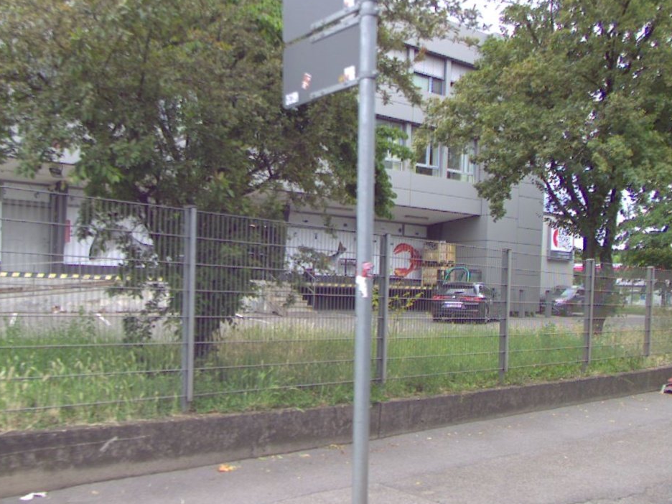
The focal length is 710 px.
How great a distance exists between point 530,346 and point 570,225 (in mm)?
6258

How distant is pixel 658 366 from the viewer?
1263 centimetres

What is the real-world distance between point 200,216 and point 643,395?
321 inches

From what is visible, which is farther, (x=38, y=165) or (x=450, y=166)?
(x=450, y=166)

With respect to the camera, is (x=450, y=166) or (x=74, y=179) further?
(x=450, y=166)

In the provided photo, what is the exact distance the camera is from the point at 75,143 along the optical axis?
5.07m

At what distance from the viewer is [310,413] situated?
20.4 ft

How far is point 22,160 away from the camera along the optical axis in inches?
204

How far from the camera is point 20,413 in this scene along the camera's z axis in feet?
15.1

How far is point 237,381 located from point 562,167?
1070 centimetres

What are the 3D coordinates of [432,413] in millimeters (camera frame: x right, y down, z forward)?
(994, 1643, 7683)

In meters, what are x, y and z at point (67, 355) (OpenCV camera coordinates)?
(-2.48, 0.91, 6.24)

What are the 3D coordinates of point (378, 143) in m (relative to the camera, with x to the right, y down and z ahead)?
(0.19, -0.50, 3.54)

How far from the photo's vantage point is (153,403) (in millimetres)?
5479

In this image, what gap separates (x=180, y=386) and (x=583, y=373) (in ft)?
22.8

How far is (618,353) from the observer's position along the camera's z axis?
12.1 meters

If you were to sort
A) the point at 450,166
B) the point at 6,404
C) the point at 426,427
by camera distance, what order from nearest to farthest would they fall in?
the point at 6,404, the point at 426,427, the point at 450,166

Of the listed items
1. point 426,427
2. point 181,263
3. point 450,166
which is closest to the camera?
point 181,263

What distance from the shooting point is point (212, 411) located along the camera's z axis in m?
5.45

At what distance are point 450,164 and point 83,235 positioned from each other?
3026cm

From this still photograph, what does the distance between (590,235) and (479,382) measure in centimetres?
860

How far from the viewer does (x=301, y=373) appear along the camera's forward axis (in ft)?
24.8
